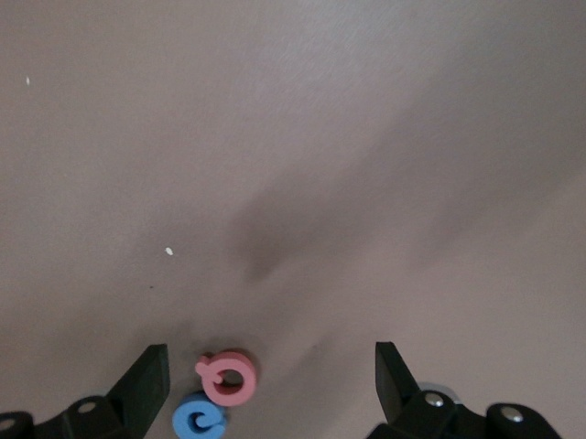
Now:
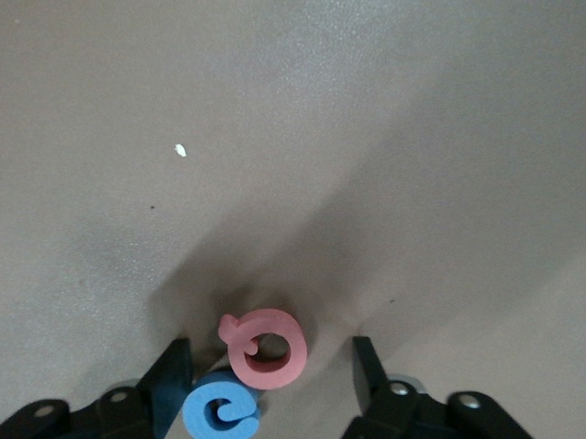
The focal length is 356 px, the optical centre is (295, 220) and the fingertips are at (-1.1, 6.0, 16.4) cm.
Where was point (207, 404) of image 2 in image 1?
[189, 416]
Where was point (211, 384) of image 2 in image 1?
[191, 402]
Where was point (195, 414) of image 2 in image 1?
[181, 423]
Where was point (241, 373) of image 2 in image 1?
[211, 395]
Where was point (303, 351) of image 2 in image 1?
[253, 381]
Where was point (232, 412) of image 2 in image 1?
[205, 421]
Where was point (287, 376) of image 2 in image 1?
[242, 397]
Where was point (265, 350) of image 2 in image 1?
[228, 379]
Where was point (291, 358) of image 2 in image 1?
[245, 386]
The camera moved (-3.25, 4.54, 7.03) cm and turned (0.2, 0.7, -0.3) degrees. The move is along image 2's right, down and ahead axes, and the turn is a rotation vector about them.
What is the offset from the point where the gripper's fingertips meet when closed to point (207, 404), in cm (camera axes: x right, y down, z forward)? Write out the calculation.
Match in image 1: (189, 416)
Lens distortion: small
Without the rotation = (189, 416) rotated by (-0.2, -0.7, 0.3) degrees = (183, 418)
Parallax in x = 183 - 207 = -24 px
Pixels from centre = 183 - 295 = -112 px
Depth = (focal length * move right - pixels from centre * move ahead) / parallax = (356 * (-3.25) - (-112) * 7.03) / (-24) = (-1157 - (-787.36)) / (-24) = -369.64 / (-24) = 15.4 cm
Right of the camera = (x - centre x) * depth / focal length = (207 - 295) * 15.4 / 356 = -3.8 cm
Down from the camera = (y - centre y) * depth / focal length = (404 - 220) * 15.4 / 356 = 8.0 cm
Offset = (right, down, depth) - fingertips = (-3.8, 8.0, 15.4) - (-1.1, 6.0, 16.4) = (-2.7, 2.0, -1.0) cm
Would closing now pinch that exact spot? no
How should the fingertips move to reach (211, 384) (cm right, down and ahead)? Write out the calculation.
Match in image 1: (191, 402)
Lens distortion: small
Without the rotation = (191, 402) rotated by (-0.2, -0.7, 0.3) degrees = (185, 404)
Parallax in x = 185 - 211 = -26 px
Pixels from centre = 185 - 295 = -110 px
Depth = (focal length * move right - pixels from centre * move ahead) / parallax = (356 * (-3.25) - (-110) * 7.03) / (-26) = (-1157 - (-773.3)) / (-26) = -383.7 / (-26) = 14.8 cm
Right of the camera = (x - centre x) * depth / focal length = (211 - 295) * 14.8 / 356 = -3.5 cm
Down from the camera = (y - centre y) * depth / focal length = (384 - 220) * 14.8 / 356 = 6.8 cm
Offset = (right, down, depth) - fingertips = (-3.5, 6.8, 14.8) - (-1.1, 6.0, 16.4) = (-2.4, 0.8, -1.6) cm
Would closing now pinch that exact spot? maybe
